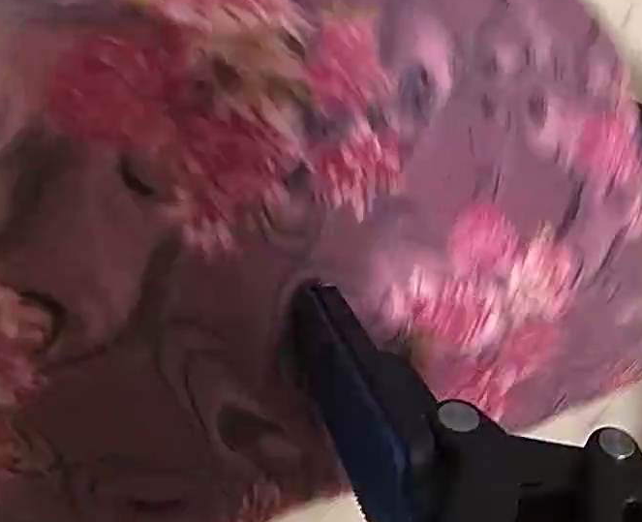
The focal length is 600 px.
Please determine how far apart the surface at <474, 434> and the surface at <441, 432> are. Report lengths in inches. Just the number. 0.2
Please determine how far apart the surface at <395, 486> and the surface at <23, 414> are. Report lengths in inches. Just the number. 2.7
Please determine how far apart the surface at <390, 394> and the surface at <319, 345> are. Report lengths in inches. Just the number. 0.9
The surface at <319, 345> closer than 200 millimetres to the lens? yes
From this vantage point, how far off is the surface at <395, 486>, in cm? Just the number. 8.1
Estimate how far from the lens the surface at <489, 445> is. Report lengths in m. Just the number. 0.083
